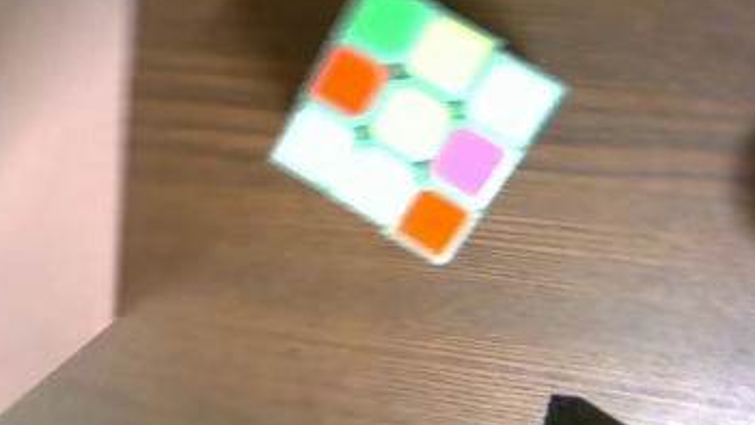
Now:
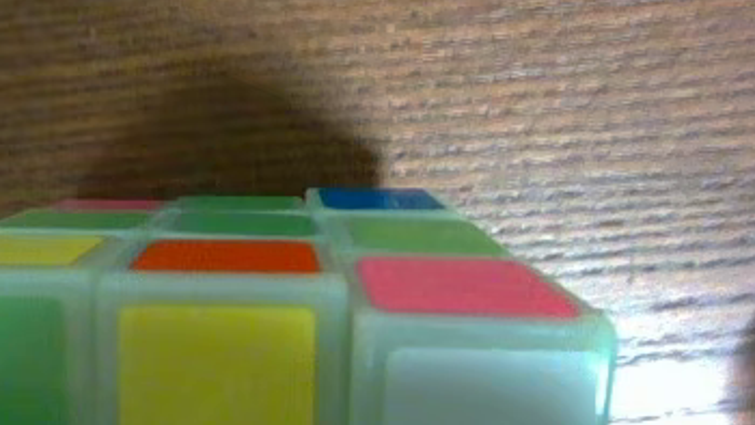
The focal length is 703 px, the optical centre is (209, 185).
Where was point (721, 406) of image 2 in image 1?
[718, 179]
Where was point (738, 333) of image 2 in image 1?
[736, 139]
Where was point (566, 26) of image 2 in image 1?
out of view
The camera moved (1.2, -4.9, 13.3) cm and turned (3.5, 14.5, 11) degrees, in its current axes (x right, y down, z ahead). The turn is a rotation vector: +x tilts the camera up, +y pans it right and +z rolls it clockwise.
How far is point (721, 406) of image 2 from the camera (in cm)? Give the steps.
In image 1: (718, 179)
Lens distortion: small
With the camera's turn undone = (718, 179) rotated by (-3.5, -14.5, -11) degrees = (480, 151)
Disparity in y = 151 − 406 = -255 px
Pixels from centre = 151 − 185 = -34 px
Depth = (focal length × move down − pixels from centre × move ahead) ÷ disparity = (703 × (-4.9) − (-34) × 13.3) ÷ (-255) = (-3444.7 − (-452.2)) ÷ (-255) = -2992.5 ÷ (-255) = 11.7 cm
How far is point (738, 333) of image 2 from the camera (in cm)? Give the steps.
In image 1: (736, 139)
Lens distortion: too large to triangulate
Estimated depth ≈ 11.5 cm
